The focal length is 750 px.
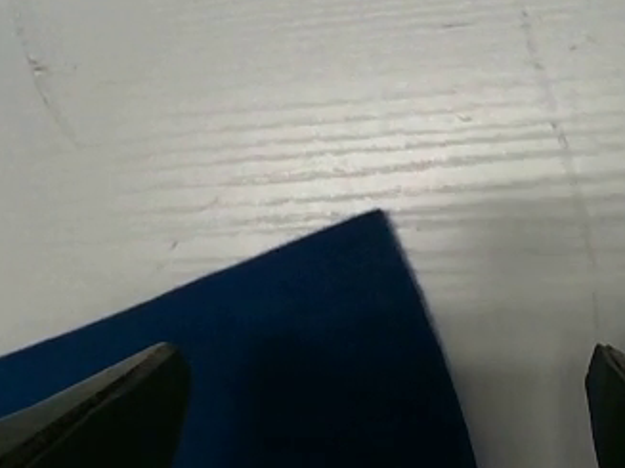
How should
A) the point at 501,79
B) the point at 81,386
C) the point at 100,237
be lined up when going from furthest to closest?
the point at 100,237 > the point at 501,79 > the point at 81,386

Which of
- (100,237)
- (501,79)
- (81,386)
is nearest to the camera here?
(81,386)

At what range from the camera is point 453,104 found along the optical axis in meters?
0.17

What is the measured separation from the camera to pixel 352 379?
179mm

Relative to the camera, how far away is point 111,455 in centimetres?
11.8

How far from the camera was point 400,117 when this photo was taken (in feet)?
0.58

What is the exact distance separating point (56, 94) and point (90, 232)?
0.115 ft

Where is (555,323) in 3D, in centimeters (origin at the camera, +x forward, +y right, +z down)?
(16.8, 5.6, 2.1)

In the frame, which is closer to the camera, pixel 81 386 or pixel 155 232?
pixel 81 386

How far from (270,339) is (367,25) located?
78 mm

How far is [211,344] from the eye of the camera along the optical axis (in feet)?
0.61

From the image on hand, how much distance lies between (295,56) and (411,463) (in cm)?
10.1

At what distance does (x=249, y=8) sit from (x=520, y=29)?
0.211 ft

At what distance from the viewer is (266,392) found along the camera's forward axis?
0.604 ft

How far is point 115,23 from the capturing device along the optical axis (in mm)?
193

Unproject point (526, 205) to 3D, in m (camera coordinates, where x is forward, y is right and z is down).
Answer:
(0.169, 0.049, -0.007)

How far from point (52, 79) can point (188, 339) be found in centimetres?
7.2

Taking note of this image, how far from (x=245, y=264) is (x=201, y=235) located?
13 millimetres

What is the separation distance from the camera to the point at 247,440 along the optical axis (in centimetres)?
18.5

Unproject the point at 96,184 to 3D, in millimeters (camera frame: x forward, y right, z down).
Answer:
(194, -52, -12)

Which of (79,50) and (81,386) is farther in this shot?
(79,50)

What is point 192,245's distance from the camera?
0.19 meters
